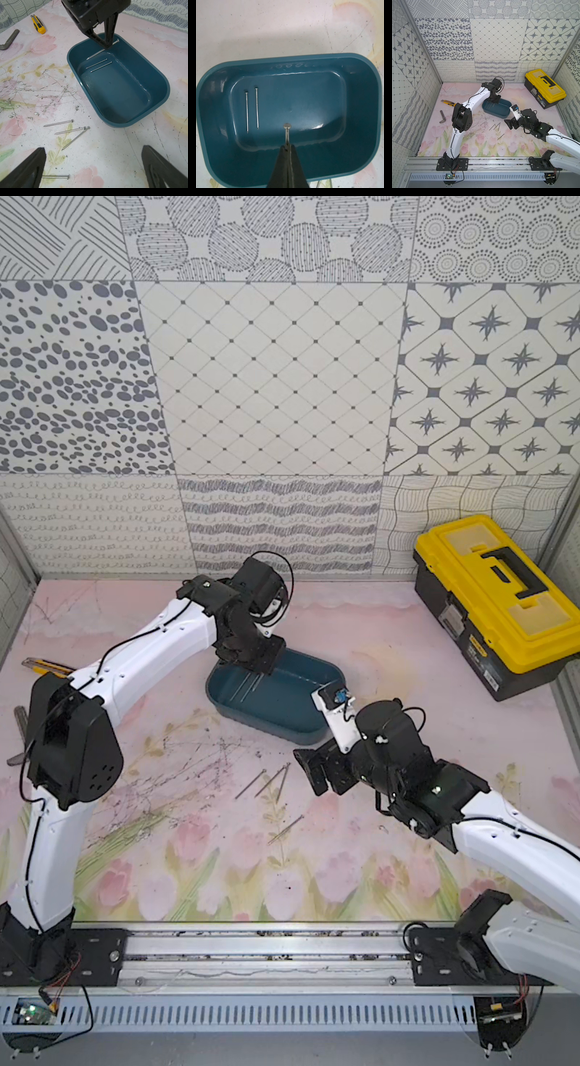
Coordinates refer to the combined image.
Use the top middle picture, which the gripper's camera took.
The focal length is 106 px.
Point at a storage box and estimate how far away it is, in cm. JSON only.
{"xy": [361, 114], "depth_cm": 17.7}
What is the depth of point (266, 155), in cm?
19.7
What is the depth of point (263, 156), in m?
0.19
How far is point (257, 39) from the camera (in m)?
0.18
